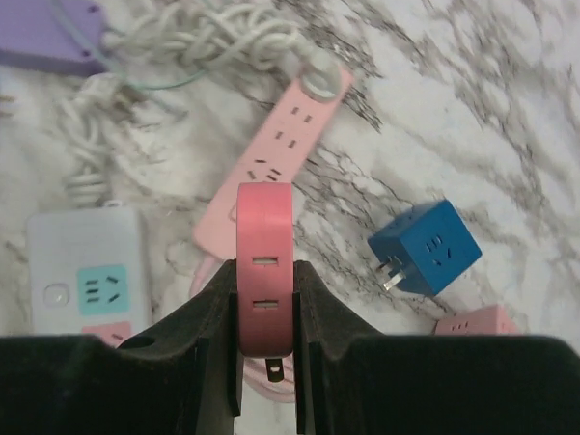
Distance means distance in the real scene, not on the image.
- direct distance the point at (74,304)–the point at (142,254): 6 cm
- the point at (227,111) to the point at (142,254) depth separation: 5 cm
- the point at (74,304) camera range: 27 cm
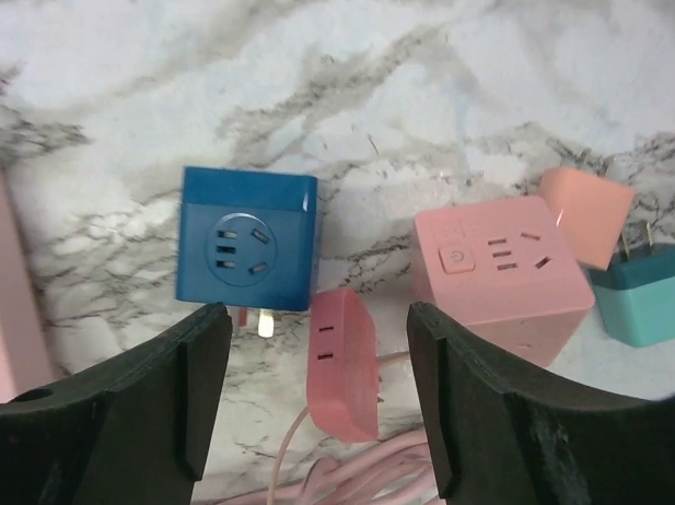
- direct distance the point at (522,79)–the point at (379,173): 9 cm
- the point at (630,24) camera range: 23 cm
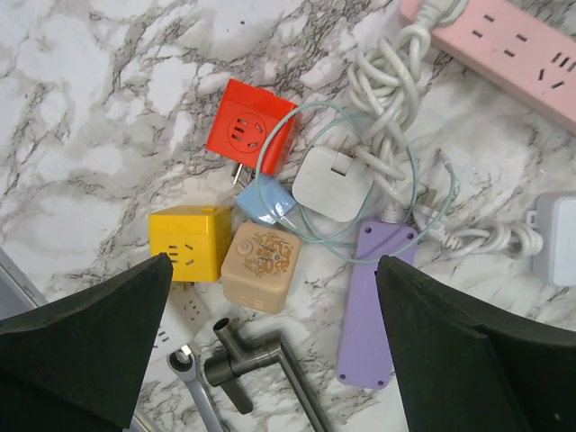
- direct distance the point at (38,38)–the point at (61,109): 7 cm
- the point at (161,382) camera range: 39 cm
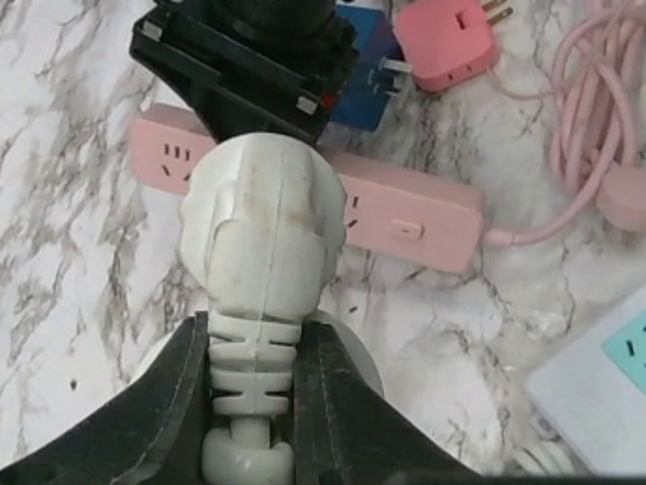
- direct distance the point at (231,394)–the point at (308,251): 3 cm
- the point at (304,323) camera range: 14 cm
